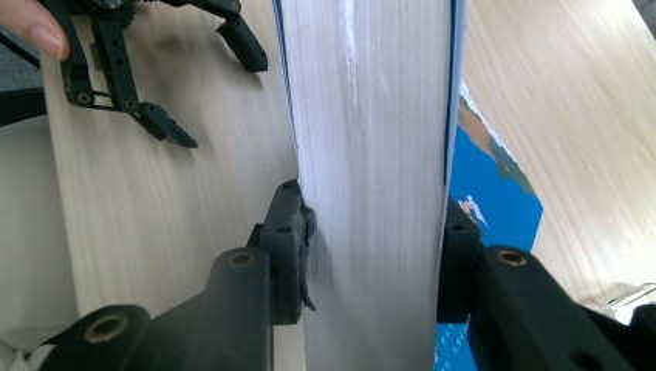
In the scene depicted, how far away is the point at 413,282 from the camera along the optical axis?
8.3 centimetres

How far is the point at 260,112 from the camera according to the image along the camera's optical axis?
0.852 ft

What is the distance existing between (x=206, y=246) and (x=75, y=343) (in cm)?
17.9

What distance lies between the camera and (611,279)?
0.282m

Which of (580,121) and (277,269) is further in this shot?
(580,121)

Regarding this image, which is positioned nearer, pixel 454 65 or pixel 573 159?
pixel 454 65

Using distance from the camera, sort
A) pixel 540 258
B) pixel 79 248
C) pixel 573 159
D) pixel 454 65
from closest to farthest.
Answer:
pixel 454 65 → pixel 79 248 → pixel 540 258 → pixel 573 159

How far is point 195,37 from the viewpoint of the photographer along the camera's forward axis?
0.868ft

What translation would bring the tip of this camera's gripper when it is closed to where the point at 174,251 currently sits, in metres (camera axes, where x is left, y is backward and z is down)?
(0.110, -0.108, 0.035)

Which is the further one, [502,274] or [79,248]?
[79,248]

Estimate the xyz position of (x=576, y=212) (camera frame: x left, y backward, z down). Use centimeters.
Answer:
(-22.0, -29.3, 2.3)

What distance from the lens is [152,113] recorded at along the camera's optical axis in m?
0.211

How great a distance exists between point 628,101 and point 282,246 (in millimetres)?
431

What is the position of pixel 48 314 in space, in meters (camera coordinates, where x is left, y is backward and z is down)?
(0.232, -0.279, 0.107)

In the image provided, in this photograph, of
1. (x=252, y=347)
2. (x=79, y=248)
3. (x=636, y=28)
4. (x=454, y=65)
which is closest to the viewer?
(x=252, y=347)

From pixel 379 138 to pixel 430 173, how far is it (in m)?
0.014

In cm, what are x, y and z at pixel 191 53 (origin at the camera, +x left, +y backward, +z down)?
(10.6, -26.1, -10.4)

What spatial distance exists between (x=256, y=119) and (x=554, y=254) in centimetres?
26.7

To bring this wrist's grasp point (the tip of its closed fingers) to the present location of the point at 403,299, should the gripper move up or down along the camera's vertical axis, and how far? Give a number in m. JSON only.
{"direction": "down", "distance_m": 0.020}

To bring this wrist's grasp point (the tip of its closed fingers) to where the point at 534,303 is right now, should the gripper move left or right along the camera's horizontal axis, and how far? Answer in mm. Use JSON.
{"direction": "right", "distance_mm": 27}

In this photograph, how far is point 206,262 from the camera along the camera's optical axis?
223 millimetres

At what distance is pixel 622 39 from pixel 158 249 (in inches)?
19.79

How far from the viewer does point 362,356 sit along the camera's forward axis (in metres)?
0.091

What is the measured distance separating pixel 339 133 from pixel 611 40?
443 mm

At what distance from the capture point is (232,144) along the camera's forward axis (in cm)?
24.8

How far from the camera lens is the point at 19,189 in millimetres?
280

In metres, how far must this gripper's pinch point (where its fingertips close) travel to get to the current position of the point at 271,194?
0.141
